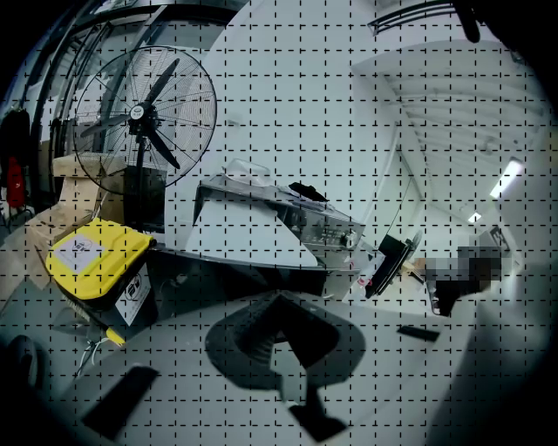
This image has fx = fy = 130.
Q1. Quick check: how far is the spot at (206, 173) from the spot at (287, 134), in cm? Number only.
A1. 69.3

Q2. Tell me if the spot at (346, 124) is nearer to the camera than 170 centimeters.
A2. Yes

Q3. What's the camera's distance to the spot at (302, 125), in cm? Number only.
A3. 93.5

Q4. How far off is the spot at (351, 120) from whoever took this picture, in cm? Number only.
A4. 105.8

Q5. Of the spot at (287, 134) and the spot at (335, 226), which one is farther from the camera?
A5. spot at (287, 134)

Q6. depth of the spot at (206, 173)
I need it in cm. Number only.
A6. 83.7

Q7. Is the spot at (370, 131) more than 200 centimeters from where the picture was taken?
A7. No

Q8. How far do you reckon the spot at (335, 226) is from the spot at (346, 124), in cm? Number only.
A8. 132.1

